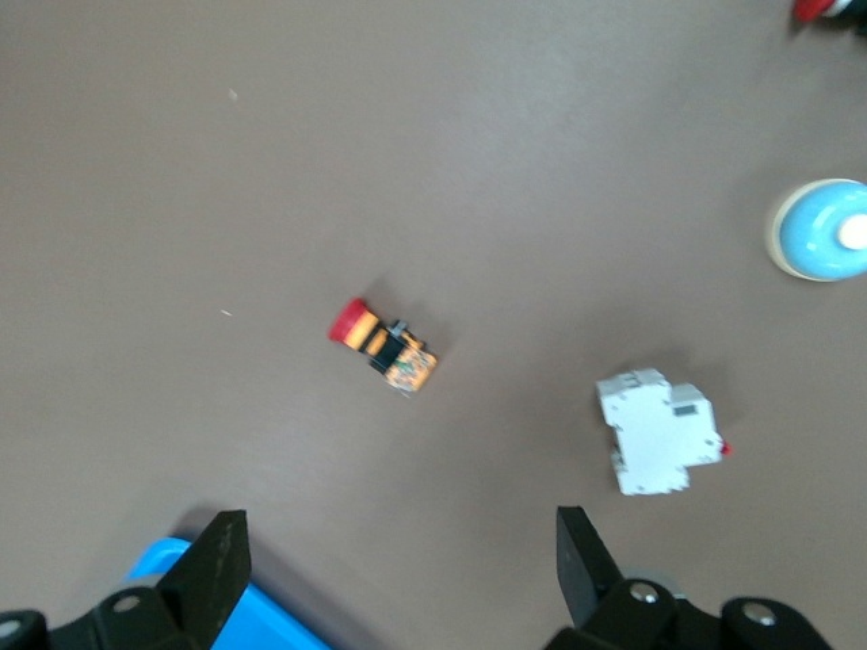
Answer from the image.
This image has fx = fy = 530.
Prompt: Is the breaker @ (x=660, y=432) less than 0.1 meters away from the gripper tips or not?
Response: No

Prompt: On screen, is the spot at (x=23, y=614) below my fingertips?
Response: Yes

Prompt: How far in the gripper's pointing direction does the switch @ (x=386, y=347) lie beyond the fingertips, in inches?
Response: 9 inches

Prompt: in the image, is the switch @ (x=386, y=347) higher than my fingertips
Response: Yes

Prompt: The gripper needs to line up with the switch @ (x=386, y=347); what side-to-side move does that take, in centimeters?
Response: Left 2 centimeters

